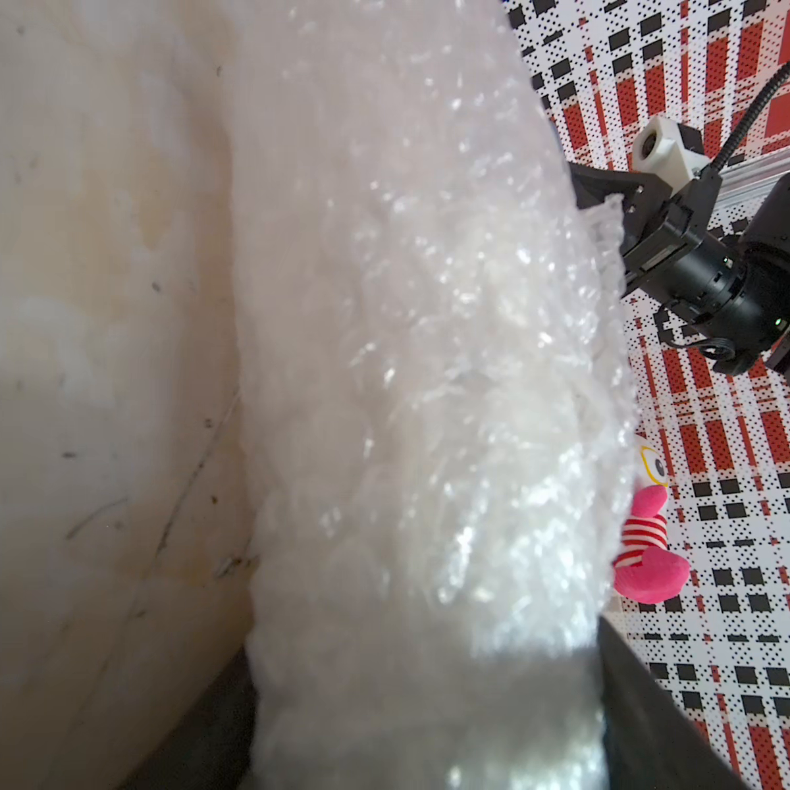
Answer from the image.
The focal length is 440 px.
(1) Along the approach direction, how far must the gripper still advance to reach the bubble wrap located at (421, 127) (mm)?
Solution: 13
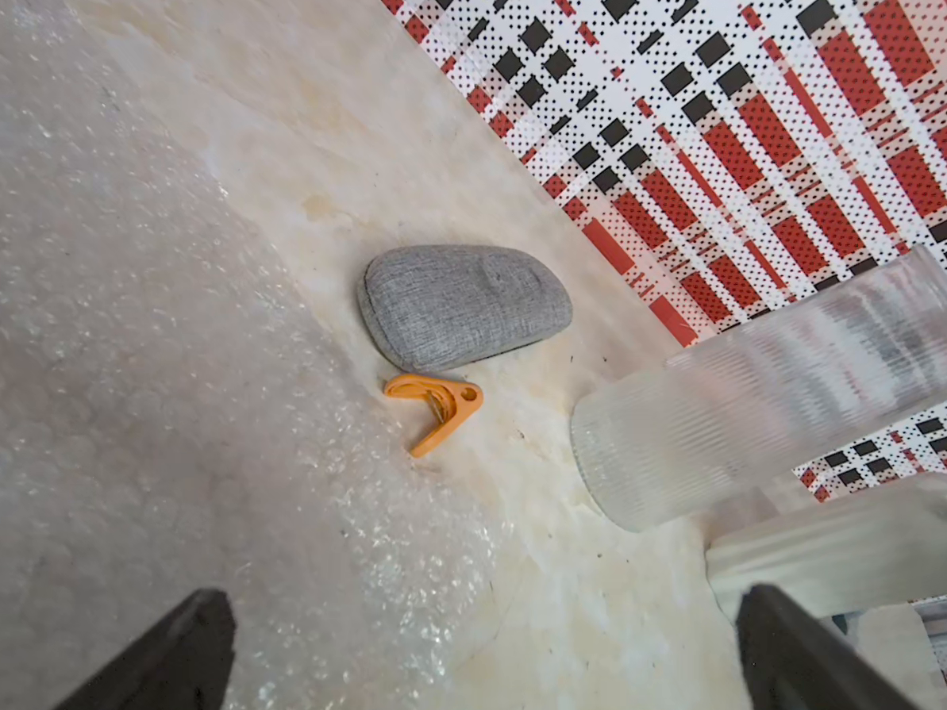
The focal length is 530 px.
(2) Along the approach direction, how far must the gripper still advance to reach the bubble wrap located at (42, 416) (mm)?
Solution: 62
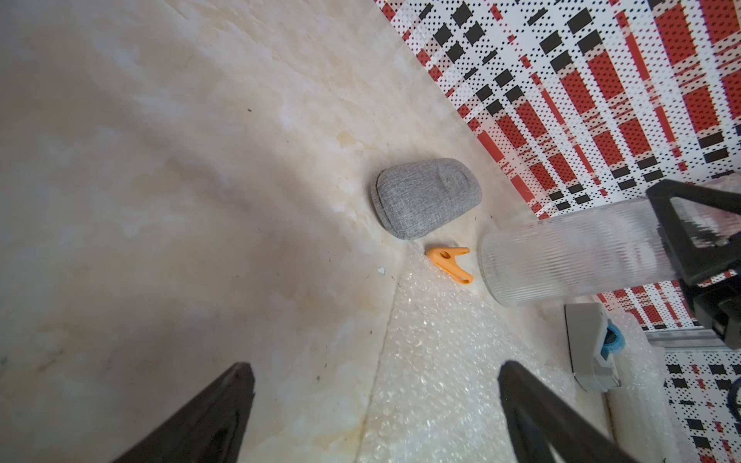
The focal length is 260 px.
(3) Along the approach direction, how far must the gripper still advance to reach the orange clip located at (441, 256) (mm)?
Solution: 150
